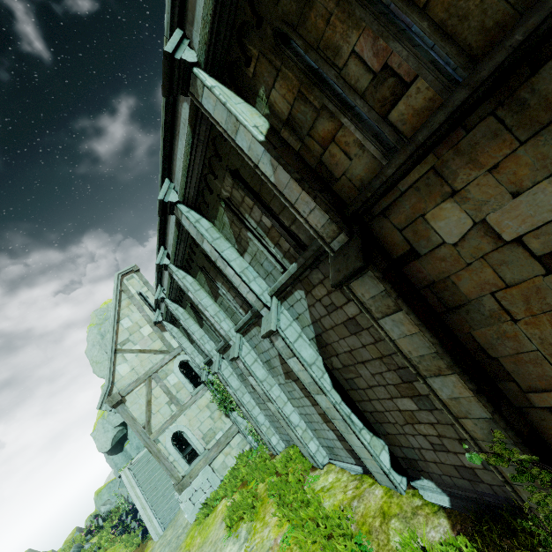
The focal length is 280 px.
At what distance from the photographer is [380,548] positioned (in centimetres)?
585

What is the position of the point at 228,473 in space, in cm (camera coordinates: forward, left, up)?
(1460, 243, -1023)

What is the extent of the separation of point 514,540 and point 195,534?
539 inches

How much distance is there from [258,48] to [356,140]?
2.07 metres

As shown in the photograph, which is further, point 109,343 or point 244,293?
point 109,343

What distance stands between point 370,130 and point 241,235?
13.3 feet

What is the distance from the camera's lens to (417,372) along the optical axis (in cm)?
446

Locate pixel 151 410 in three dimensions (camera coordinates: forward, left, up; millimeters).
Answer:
(15486, 6817, -7353)

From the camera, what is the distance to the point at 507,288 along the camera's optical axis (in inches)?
138

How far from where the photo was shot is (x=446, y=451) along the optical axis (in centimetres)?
554

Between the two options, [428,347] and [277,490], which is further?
[277,490]

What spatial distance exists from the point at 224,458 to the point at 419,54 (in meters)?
18.3

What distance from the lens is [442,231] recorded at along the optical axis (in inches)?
148

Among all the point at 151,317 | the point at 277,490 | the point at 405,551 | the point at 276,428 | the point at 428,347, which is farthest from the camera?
the point at 151,317

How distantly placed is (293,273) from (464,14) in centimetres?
460

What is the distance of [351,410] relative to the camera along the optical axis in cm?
697

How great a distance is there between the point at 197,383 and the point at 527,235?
25.1 meters

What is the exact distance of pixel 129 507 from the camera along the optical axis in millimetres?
25983

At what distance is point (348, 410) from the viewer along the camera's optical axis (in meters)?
6.94

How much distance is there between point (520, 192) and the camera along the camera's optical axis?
9.82 ft

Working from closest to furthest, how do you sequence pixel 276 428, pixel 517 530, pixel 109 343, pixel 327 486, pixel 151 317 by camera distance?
1. pixel 517 530
2. pixel 327 486
3. pixel 276 428
4. pixel 109 343
5. pixel 151 317

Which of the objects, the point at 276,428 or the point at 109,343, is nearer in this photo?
the point at 276,428

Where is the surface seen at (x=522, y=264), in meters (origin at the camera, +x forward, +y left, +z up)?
(3.27, -2.88, 0.14)
